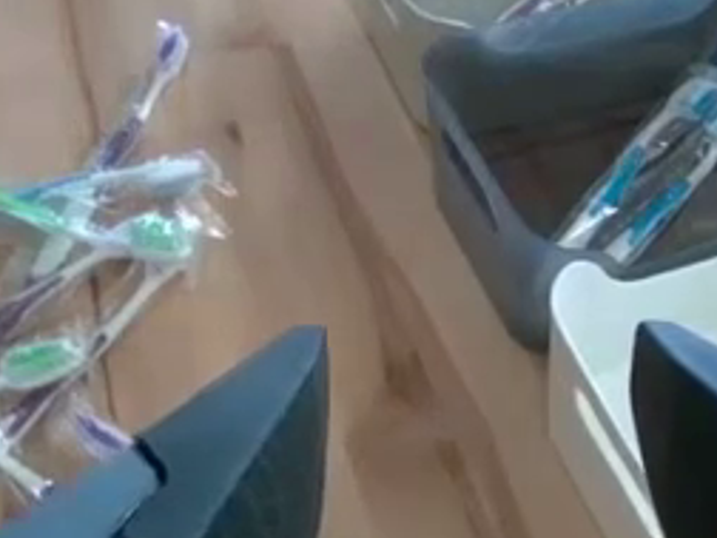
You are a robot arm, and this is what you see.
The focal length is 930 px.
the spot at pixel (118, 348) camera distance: 415 mm.
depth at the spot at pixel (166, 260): 440 mm.
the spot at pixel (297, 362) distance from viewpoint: 93 mm.
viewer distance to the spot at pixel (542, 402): 393 mm.
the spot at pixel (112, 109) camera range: 513 mm.
